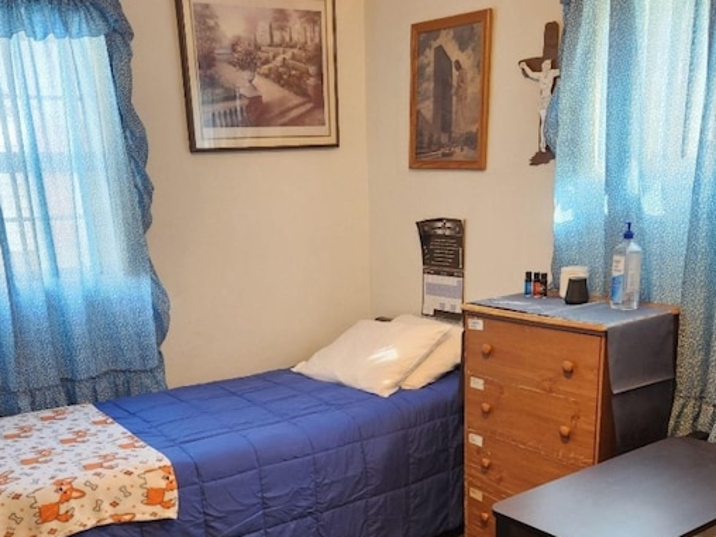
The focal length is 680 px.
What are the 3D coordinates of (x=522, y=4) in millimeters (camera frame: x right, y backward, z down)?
(608, -2587, -979)

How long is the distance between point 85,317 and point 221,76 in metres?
1.16

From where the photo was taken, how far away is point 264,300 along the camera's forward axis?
3.13 metres

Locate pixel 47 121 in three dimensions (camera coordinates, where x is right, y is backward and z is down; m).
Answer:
(-1.14, -2.43, -0.54)

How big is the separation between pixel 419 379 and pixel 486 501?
0.52 meters

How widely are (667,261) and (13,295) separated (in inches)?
88.4

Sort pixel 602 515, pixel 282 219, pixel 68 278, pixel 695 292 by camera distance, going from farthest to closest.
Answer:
pixel 282 219, pixel 68 278, pixel 695 292, pixel 602 515

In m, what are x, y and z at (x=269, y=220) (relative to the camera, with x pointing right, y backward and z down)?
(-0.41, -3.11, -0.22)

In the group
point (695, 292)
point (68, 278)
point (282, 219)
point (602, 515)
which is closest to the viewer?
point (602, 515)

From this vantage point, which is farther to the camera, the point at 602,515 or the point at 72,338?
the point at 72,338

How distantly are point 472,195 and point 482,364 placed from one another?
0.81 meters

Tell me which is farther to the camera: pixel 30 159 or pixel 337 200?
pixel 337 200

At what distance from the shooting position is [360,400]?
2.57m

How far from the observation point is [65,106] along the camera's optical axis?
246 centimetres

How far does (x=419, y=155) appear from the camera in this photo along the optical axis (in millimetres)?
3084

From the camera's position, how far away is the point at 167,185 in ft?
9.22

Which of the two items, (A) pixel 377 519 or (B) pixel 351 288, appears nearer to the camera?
(A) pixel 377 519

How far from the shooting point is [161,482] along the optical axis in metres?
1.99

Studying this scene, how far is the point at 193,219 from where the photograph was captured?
2.89 meters

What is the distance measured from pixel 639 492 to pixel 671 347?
28.2 inches

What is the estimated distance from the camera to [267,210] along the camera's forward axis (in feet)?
10.2

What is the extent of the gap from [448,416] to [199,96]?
5.44 ft

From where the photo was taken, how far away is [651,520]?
1436mm
